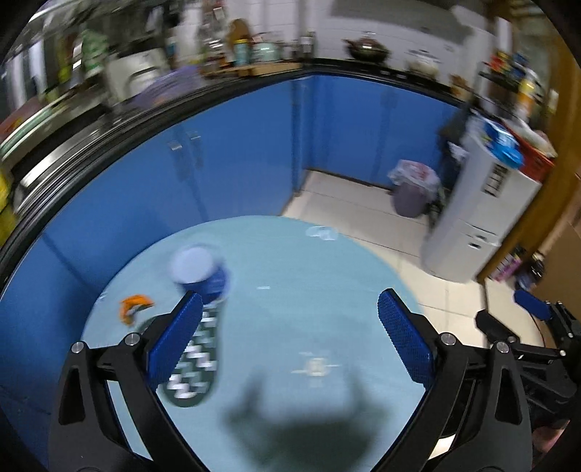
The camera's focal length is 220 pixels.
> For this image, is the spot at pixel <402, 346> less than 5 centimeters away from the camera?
no
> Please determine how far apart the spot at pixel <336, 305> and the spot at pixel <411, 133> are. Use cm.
~129.7 centimeters
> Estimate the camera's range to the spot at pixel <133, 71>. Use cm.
~52.3 centimeters
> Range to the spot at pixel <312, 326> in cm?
~27.0 centimeters
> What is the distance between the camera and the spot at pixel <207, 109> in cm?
~49.1 centimeters
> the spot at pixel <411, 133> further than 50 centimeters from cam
yes
